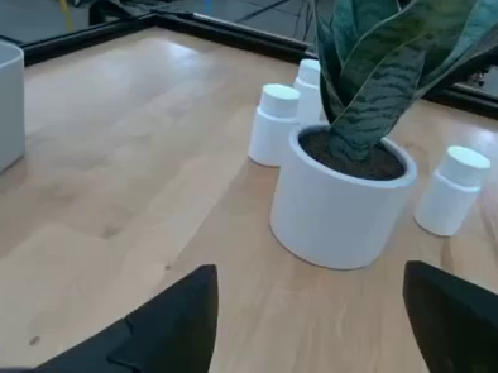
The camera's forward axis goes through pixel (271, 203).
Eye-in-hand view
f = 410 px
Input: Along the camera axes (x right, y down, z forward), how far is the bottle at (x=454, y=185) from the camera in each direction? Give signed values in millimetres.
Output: (149, -15, 331)
